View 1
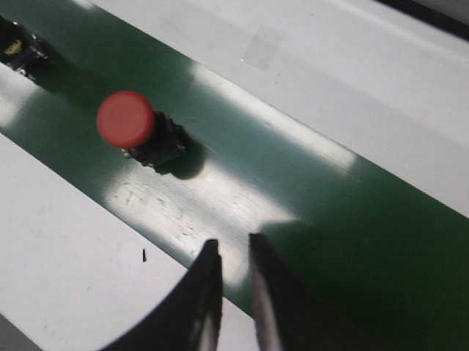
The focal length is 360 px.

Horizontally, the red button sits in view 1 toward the left.
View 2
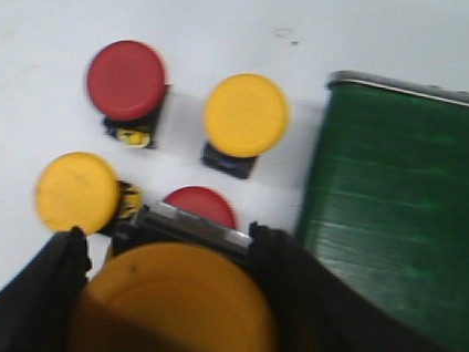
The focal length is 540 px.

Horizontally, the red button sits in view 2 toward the left.
